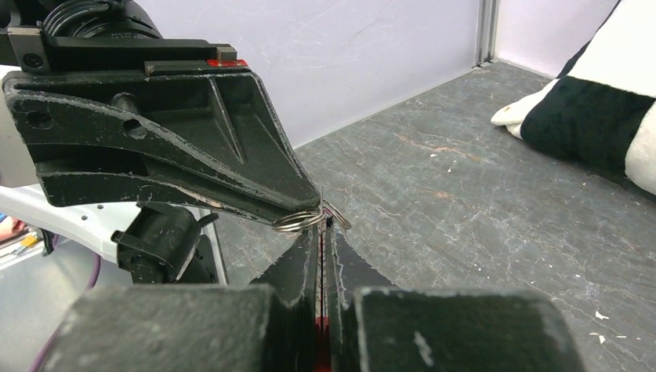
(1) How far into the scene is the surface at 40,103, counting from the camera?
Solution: approx. 124mm
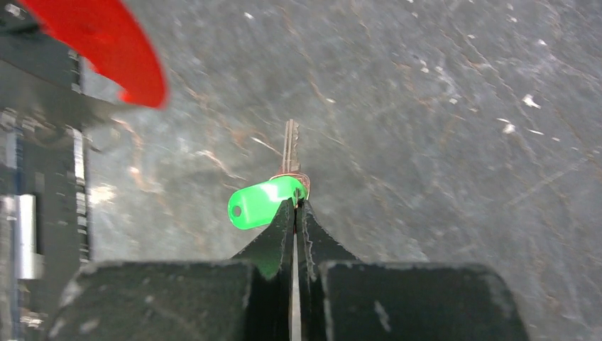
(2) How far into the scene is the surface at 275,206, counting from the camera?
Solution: approx. 156mm
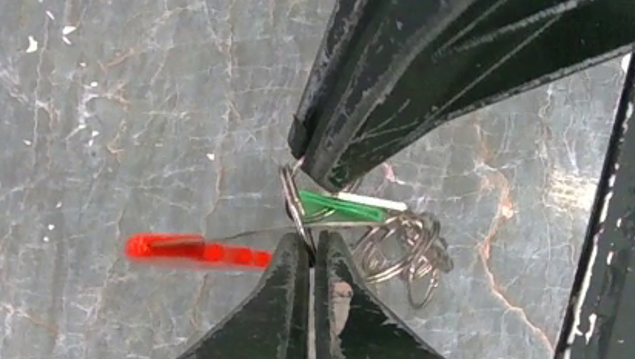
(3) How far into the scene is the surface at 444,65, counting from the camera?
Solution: approx. 120mm
